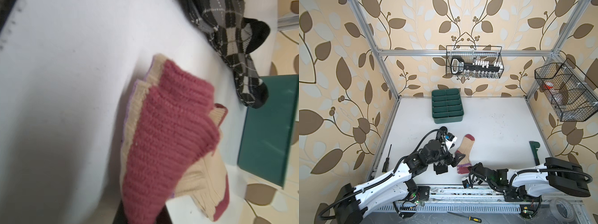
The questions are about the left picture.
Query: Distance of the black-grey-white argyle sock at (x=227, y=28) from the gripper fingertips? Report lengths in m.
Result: 0.188 m
